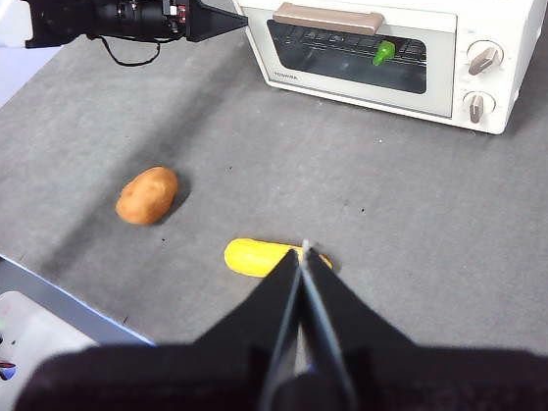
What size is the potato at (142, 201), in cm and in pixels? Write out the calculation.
Actual span ≈ 9.3 cm
Endpoints: (124, 220), (173, 171)
Span in pixels = sqrt((173 - 124)^2 + (220 - 171)^2) = 69 px
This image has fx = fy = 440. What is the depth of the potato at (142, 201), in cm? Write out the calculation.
Distance from the camera = focal length * actual span / span in pixels = 440 * 9.3 / 69 = 59.3 cm
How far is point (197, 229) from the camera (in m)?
0.613
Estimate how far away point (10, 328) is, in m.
0.582
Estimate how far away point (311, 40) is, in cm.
58.9
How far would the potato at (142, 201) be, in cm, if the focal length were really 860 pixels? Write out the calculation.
Distance from the camera = focal length * actual span / span in pixels = 860 * 9.3 / 69 = 115.9 cm
